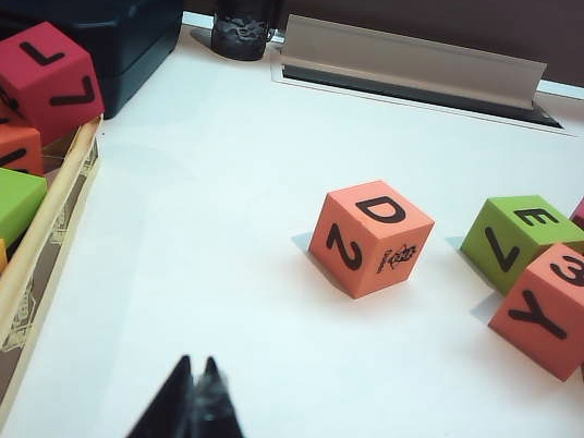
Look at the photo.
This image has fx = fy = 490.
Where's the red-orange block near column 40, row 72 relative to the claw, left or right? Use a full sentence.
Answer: The side of the gripper that the red-orange block near column 40, row 72 is on is the left.
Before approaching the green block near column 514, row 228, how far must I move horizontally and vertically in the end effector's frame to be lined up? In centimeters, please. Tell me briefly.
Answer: You'd move 19 cm to the right and 11 cm down.
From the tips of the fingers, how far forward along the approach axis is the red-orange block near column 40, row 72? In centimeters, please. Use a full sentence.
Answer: The axial distance from the jaws to the red-orange block near column 40, row 72 is 23 cm.
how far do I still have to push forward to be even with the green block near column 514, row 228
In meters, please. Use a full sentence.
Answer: To be level with the green block near column 514, row 228, the gripper must still advance 0.21 m.
